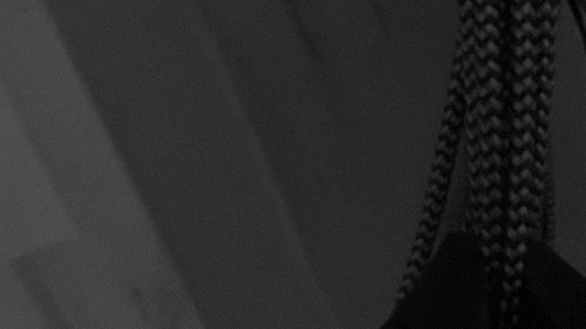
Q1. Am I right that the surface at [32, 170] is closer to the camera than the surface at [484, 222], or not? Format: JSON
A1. {"estimate": false}

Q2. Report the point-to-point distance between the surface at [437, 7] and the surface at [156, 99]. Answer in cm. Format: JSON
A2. {"estimate_cm": 8.0}

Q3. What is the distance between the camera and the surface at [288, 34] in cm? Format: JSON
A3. {"estimate_cm": 18.9}

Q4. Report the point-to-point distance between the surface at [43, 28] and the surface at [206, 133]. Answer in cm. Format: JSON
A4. {"estimate_cm": 4.9}

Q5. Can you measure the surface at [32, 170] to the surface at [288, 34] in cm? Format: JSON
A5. {"estimate_cm": 7.9}

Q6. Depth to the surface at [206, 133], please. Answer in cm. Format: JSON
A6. {"estimate_cm": 19.7}

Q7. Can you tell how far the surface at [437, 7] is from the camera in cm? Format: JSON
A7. {"estimate_cm": 18.3}

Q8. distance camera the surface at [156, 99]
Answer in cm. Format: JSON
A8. {"estimate_cm": 19.7}

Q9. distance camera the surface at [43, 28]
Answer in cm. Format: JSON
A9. {"estimate_cm": 19.5}

